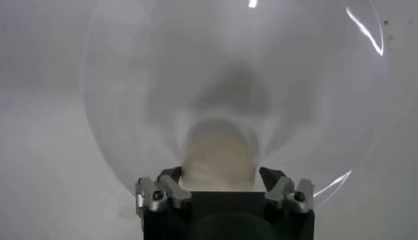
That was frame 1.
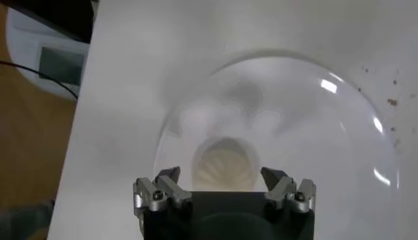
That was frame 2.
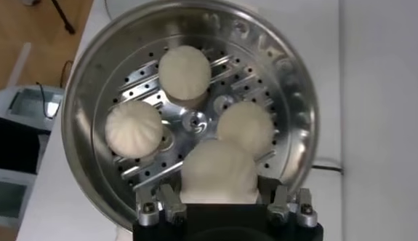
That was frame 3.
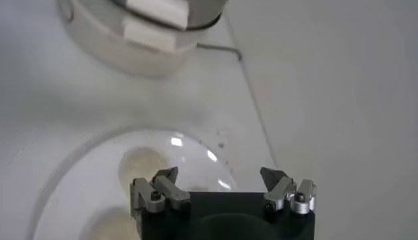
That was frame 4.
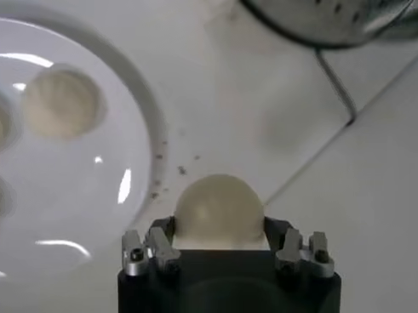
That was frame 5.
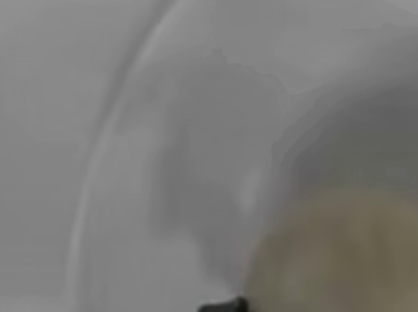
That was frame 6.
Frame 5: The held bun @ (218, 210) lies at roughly 228 mm from the camera.
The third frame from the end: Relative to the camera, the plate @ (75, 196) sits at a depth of 293 mm.
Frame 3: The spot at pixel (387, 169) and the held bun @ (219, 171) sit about 316 mm from each other.
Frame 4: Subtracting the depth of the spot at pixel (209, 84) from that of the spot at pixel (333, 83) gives -108 mm.
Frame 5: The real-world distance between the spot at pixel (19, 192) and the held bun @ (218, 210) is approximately 285 mm.
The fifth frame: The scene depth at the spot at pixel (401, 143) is 542 mm.
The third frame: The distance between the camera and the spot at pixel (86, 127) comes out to 308 mm.
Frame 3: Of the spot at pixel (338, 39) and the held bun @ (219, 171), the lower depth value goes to the held bun @ (219, 171).
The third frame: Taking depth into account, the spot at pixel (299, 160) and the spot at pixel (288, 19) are 426 mm apart.
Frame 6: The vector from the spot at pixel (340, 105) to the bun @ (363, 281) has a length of 60 mm.
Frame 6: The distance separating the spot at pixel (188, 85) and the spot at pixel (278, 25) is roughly 36 mm.
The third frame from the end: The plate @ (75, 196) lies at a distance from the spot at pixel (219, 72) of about 423 mm.
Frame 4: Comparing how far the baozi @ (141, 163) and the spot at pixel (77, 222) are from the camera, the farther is the baozi @ (141, 163).
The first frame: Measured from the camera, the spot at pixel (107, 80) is 226 mm away.
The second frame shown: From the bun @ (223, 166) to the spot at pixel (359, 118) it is 195 mm.
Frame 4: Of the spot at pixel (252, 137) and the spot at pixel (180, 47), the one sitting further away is the spot at pixel (252, 137).
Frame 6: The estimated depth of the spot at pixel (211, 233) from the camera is 238 mm.
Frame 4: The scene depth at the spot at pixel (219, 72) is 583 mm.
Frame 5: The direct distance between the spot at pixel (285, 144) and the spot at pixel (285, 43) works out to 158 mm.
